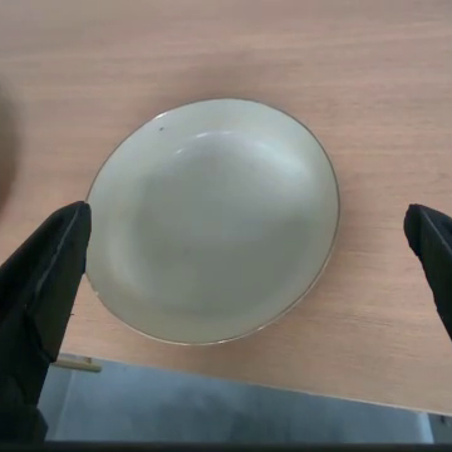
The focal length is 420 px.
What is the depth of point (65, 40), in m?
0.34
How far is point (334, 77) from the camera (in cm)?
26.6
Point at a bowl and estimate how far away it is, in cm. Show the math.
Position in the image: (215, 192)
Edges: (212, 99), (212, 342)
Size in the image = 342 - 99 = 243 px
Physical size ≈ 14.5 cm
Distance = focal length * physical size / size in the image = 420 * 14.5 / 243 = 25.1 cm
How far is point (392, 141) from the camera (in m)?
0.24
